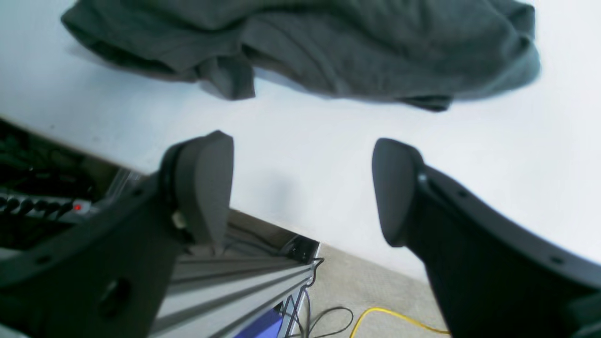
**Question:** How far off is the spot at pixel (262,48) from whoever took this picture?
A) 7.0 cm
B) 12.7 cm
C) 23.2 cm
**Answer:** C

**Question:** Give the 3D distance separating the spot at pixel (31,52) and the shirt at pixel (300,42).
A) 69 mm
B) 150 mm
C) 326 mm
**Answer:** C

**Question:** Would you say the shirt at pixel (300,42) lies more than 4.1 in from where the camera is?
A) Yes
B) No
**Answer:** A

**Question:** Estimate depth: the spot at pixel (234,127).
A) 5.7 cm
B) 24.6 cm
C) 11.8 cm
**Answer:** B

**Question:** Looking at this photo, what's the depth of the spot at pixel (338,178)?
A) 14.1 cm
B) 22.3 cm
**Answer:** B

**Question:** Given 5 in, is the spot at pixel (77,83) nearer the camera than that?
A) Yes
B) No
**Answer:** B

